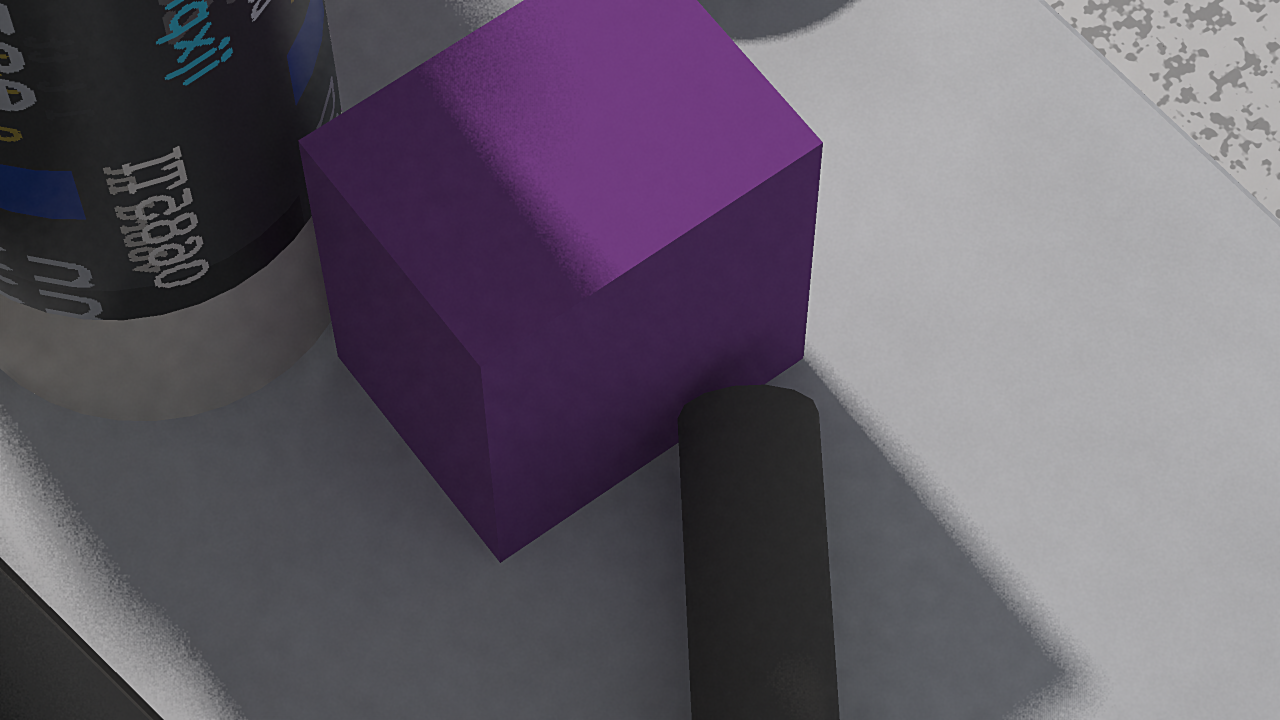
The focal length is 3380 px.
**Question:** What depth would a depth sensor at the camera report for the block at <563, 247>?
[1] 111.1 cm
[2] 229.5 cm
[3] 474.1 cm
[4] 53.8 cm
**Answer:** [4] 53.8 cm

**Question:** Depth estimate for point <817, 488>, please.
[1] 58.4 cm
[2] 34.3 cm
**Answer:** [1] 58.4 cm

**Question:** Find which of point <181, 254> and point <741, 41> lies farther from the camera.
[1] point <181, 254>
[2] point <741, 41>
**Answer:** [2] point <741, 41>

**Question:** I need to know: is point <665, 323> over 100 cm from the camera?
[1] Yes
[2] No
**Answer:** [2] No

